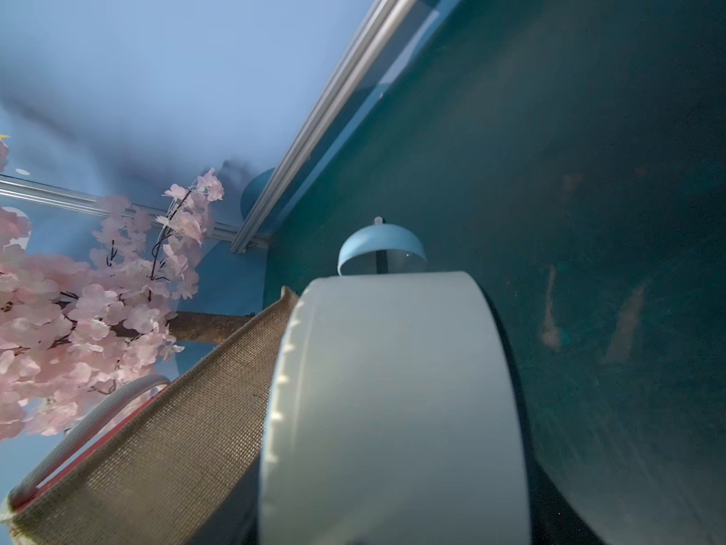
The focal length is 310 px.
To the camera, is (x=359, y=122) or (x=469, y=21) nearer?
(x=469, y=21)

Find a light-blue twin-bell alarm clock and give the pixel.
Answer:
(394, 401)

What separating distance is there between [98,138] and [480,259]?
744 mm

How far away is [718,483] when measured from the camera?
141 millimetres

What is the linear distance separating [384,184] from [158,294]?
44.7 cm

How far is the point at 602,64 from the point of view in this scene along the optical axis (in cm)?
21.6

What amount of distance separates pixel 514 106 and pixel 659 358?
222mm

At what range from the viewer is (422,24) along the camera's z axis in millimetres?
399

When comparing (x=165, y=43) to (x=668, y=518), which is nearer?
(x=668, y=518)

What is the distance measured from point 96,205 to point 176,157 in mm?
241

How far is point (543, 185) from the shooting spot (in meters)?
0.238

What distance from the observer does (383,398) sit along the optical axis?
0.061 meters

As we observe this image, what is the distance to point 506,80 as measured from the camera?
29.0cm

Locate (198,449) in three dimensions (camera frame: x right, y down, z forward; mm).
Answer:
(-128, 129, 250)

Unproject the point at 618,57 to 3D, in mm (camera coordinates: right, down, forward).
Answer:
(186, -145, 207)

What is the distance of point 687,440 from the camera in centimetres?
15.1

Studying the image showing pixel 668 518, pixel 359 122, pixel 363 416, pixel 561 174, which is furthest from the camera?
pixel 359 122

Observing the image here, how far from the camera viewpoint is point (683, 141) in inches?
6.68
